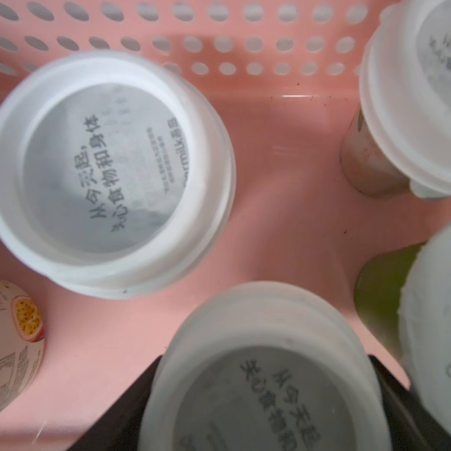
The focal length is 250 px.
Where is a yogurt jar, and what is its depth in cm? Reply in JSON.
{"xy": [109, 166], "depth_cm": 8.1}
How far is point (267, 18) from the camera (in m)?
0.12
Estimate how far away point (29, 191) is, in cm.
7.4
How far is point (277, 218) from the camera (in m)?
0.15
